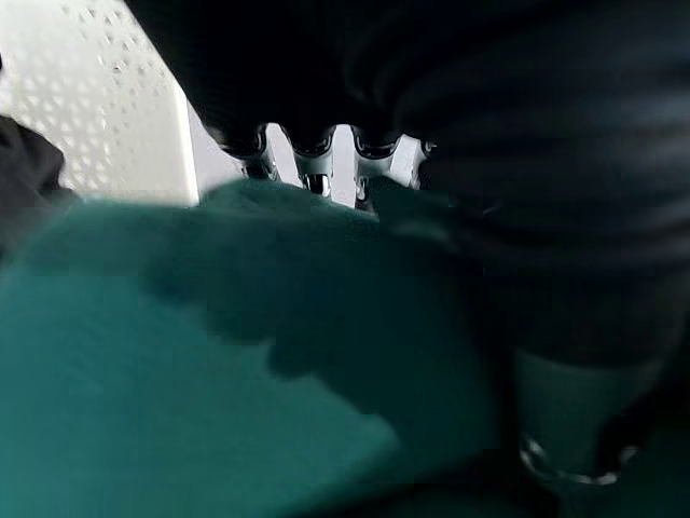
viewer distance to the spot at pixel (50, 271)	9.9 cm
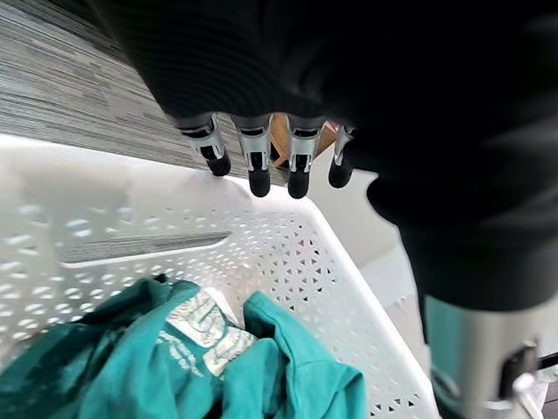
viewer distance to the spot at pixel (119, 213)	12.8 cm
